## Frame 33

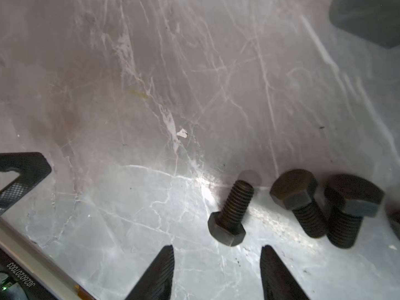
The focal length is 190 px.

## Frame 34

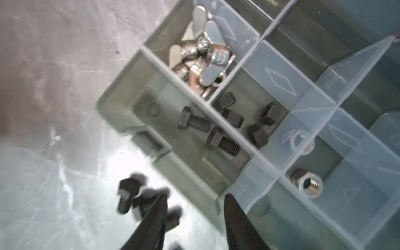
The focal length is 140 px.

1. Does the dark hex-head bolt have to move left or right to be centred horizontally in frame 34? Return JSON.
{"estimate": "left"}
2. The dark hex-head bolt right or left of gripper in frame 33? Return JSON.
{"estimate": "right"}
